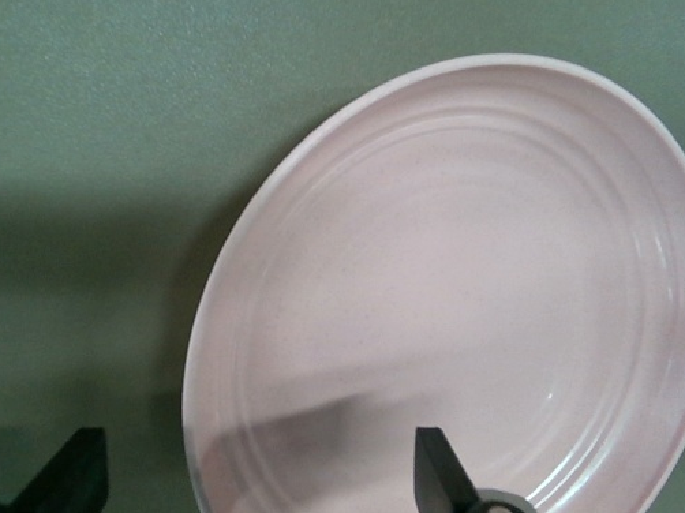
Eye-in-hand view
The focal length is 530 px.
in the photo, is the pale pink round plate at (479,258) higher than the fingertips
Yes.
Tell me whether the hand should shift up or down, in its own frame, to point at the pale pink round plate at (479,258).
It's up in the gripper's frame.
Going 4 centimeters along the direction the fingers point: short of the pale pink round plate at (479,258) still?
No.
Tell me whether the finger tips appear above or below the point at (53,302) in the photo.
In the photo, the finger tips are below the point at (53,302).
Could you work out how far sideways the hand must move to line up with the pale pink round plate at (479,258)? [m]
Maybe 0.076 meters to the right.
